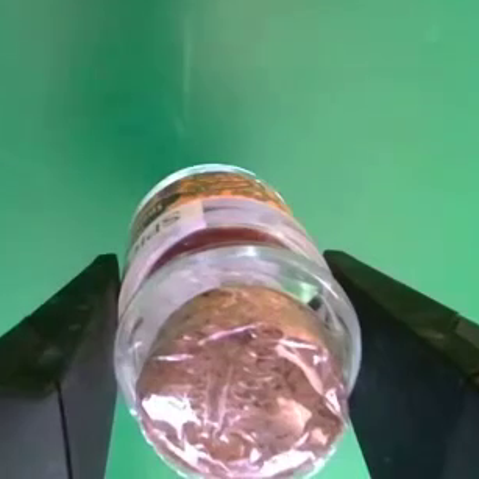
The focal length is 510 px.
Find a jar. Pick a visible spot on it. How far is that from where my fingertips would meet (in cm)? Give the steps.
Where the fingertips would meet: pixel (215, 283), depth ≈ 10.9 cm
Jar: pixel (236, 326), depth ≈ 7.5 cm
Ahead = object depth − fingertip depth = 7.5 − 10.9 = -3.4 cm
Right of the fingertips ≈ 0.0 cm
Down from the fingertips ≈ 0.1 cm
Total distance = √(ahead² + right² + down²) = √((-3.4)² + 0.0² + 0.1²) = 3.4 cm
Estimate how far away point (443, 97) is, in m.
0.16
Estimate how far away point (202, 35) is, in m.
0.15
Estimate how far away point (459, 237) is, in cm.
17.5
